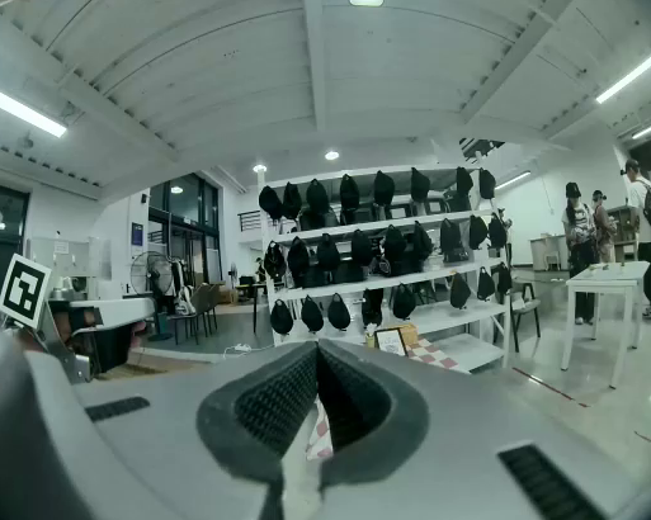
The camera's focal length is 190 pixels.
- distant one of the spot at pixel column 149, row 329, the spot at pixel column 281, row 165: The spot at pixel column 281, row 165.
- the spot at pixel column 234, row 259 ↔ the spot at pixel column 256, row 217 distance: 1.64 m.
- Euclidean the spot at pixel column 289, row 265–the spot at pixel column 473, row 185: 1.73 m.
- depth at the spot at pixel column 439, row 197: 1.47 m.
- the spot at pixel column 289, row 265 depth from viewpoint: 1.28 m.
